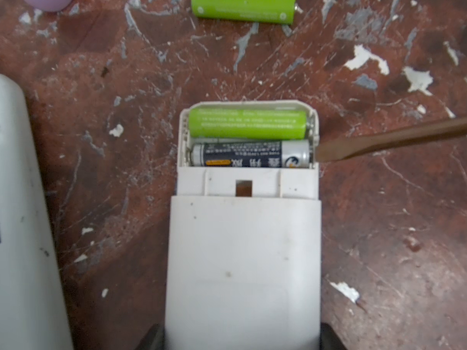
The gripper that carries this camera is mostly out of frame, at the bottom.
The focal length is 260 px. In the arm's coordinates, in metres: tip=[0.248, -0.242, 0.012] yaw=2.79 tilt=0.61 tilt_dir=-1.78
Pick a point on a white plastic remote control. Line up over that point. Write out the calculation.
White plastic remote control: at (242, 263)
Going straight down, the gripper lands at: (241, 342)
Gap right in the picture ≈ 0.001 m
Gap up in the picture ≈ 0.028 m
Picture right, in the arm's axes = (cos(yaw), sin(yaw)) = (cos(2.79), sin(2.79)) = (-0.939, 0.344)
Picture up, in the arm's axes = (-sin(yaw), cos(yaw)) = (-0.344, -0.939)
Move = gap right × picture right + gap up × picture up = 0.001 × (-0.939, 0.344) + 0.028 × (-0.344, -0.939) = (-0.011, -0.026) m
New position = tip + move = (0.248, -0.242) + (-0.011, -0.026) = (0.237, -0.268) m
Length of the move = √((-0.011)² + (-0.026)²) = 0.028 m
Lined up already (within 0.02 m)? 0.028 ≥ 0.02, so no
